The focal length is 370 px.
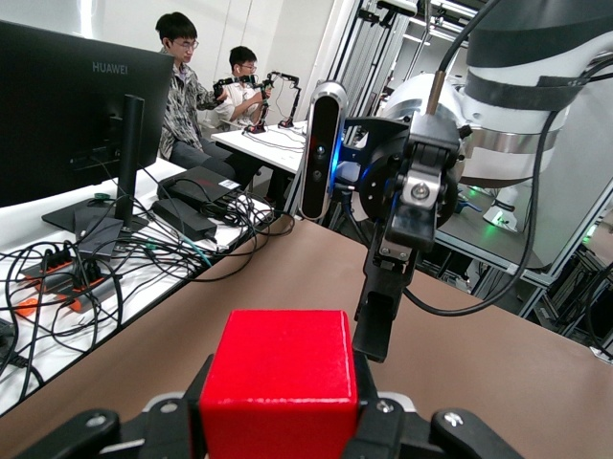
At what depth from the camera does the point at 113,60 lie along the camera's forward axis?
0.811 m

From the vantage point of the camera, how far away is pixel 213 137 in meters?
2.132

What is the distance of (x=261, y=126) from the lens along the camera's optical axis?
260.8 centimetres

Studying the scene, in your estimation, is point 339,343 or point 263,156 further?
point 263,156

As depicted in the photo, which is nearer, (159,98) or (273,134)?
(159,98)

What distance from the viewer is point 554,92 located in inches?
11.73

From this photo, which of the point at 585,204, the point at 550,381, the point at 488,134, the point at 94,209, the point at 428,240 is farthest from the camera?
the point at 585,204

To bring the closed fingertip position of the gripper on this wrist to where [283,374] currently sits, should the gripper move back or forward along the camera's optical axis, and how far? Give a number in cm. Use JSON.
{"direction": "back", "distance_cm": 4.4}

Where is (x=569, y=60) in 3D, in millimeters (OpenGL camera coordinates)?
(201, 134, -285)

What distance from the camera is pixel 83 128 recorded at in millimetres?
800

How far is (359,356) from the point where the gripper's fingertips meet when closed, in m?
0.034

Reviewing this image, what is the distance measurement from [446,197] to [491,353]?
0.909 m

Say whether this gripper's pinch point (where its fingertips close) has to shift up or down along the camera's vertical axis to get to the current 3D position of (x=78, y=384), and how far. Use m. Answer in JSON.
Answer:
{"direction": "down", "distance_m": 0.164}

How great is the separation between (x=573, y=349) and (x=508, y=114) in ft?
3.989

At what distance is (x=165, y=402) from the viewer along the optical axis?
118mm

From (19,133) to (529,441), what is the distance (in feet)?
3.800

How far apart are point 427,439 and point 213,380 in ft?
0.222

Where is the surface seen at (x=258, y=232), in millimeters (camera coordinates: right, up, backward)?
(-164, 3, -1183)

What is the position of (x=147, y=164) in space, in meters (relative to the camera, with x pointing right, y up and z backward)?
(-0.493, 0.210, -1.128)

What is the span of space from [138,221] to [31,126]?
0.353 m

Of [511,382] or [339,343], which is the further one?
[511,382]

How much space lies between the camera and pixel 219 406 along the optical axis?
11.2 centimetres

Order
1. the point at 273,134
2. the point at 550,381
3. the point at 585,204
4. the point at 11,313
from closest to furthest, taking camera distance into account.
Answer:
1. the point at 11,313
2. the point at 550,381
3. the point at 585,204
4. the point at 273,134

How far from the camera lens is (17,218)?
85.5 cm

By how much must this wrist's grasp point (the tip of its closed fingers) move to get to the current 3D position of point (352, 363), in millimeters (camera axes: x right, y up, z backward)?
(25, 17, 36)

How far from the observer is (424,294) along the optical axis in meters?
1.199

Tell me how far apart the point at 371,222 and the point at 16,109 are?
68.4 centimetres
